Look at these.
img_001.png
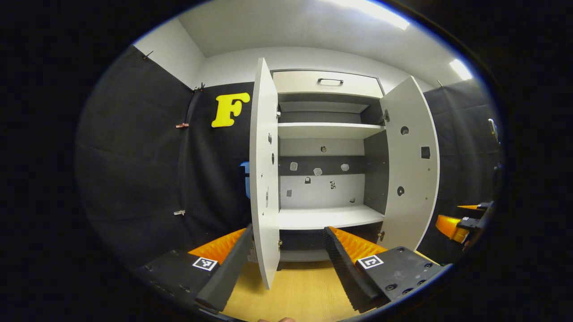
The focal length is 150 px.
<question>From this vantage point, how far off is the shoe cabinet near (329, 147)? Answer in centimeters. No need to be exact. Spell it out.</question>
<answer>eighty centimetres</answer>
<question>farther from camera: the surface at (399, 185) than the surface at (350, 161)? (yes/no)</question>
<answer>no</answer>
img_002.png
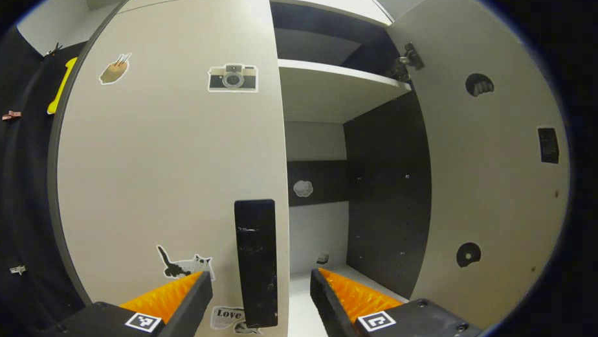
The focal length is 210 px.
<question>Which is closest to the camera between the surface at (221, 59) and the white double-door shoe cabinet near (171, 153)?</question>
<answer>the white double-door shoe cabinet near (171, 153)</answer>
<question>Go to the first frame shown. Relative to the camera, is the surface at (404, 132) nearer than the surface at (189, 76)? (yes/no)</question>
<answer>yes</answer>
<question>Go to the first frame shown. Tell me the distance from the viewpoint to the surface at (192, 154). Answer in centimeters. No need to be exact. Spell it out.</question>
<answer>eighty-seven centimetres</answer>
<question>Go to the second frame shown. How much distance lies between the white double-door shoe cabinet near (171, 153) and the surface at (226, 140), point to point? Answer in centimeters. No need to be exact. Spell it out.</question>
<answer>five centimetres</answer>
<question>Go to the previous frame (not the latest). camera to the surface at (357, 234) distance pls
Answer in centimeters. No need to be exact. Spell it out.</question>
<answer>seventy centimetres</answer>
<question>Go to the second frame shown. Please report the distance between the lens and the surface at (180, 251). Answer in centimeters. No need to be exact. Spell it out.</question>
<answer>fifteen centimetres</answer>
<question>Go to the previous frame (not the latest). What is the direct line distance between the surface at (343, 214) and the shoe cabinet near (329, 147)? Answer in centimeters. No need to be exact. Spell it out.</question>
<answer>forty-three centimetres</answer>
